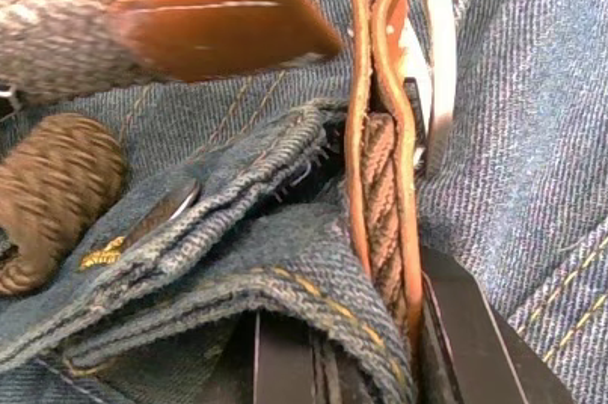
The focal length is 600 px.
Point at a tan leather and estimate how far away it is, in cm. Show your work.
Location: (195, 21)
Endpoints: (110, 24), (325, 20)
Apparent size = sqrt((325 - 110)^2 + (24 - 20)^2) = 215 px
True size: about 3.5 cm
Distance = focal length * true size / apparent size = 600 * 3.5 / 215 = 9.8 cm
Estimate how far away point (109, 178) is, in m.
0.124
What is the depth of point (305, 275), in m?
0.067
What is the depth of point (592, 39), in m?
0.110
